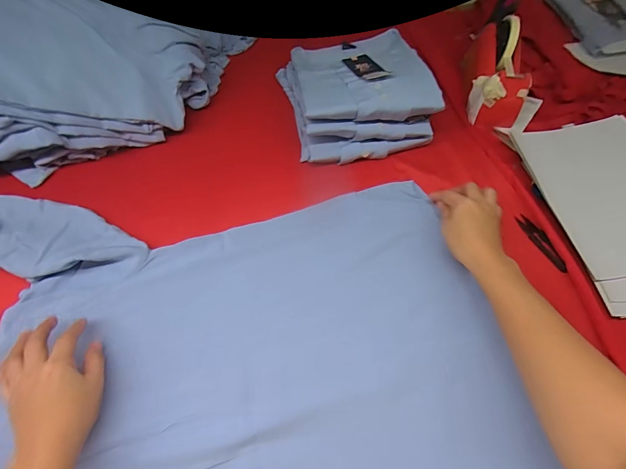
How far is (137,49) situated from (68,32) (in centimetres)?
8.9

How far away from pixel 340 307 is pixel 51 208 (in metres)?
0.450

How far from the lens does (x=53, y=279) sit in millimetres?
451

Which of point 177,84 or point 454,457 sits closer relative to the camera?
point 454,457

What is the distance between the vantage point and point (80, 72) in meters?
0.483

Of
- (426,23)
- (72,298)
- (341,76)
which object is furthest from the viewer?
(426,23)

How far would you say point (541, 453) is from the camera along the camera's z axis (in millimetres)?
324

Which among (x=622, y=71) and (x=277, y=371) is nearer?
(x=277, y=371)

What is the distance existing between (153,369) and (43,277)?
0.207 metres

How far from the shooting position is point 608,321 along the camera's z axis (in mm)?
418

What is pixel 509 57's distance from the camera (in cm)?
58.8

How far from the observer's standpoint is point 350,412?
0.395 meters

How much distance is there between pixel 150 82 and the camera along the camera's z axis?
0.530 m

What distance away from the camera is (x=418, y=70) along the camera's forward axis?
54.2 centimetres

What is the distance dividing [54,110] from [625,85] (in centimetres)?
96.4

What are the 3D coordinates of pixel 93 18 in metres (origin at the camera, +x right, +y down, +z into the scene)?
(-0.327, -0.323, 0.506)

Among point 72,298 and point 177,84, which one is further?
point 177,84

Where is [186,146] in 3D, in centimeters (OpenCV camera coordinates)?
(-22.3, -15.5, 59.8)

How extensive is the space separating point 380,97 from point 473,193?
0.625ft

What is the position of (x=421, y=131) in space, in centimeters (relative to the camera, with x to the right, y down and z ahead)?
(17.5, -16.6, 54.9)

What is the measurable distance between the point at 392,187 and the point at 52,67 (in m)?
0.510

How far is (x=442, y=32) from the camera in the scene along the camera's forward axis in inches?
32.82

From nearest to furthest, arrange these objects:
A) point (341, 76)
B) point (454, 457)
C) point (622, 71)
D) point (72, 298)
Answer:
point (454, 457) < point (72, 298) < point (341, 76) < point (622, 71)
